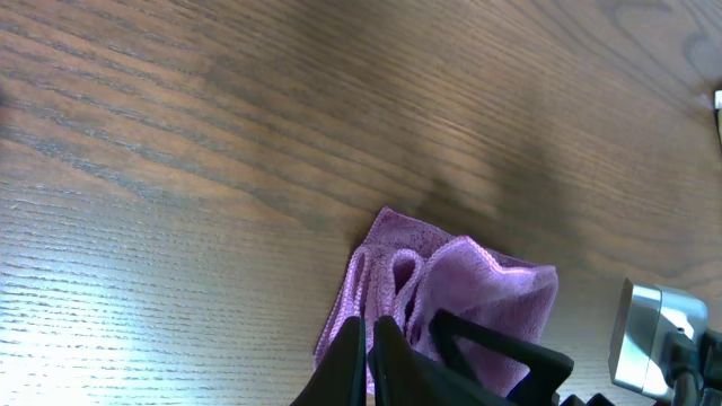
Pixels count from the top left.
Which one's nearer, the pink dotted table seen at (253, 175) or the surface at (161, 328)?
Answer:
I don't see any pink dotted table in this image.
Give a pixel on the crumpled purple cloth, and its distance along the optical axis in millimeters.
Answer:
(474, 293), 238mm
